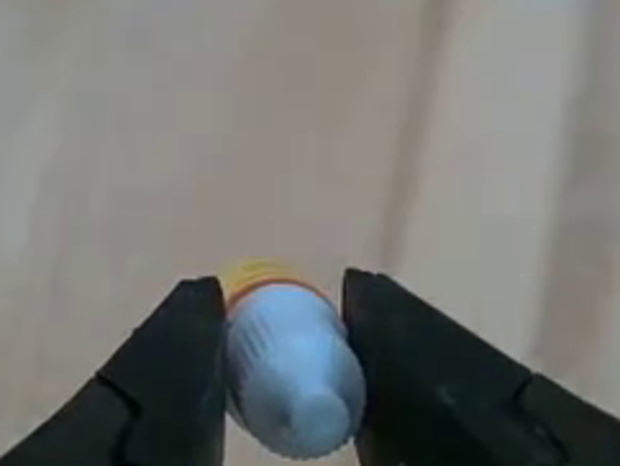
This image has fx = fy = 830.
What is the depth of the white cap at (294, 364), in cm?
9.4
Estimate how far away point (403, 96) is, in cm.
24.1
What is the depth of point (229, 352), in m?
0.094
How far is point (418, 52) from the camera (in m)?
0.244
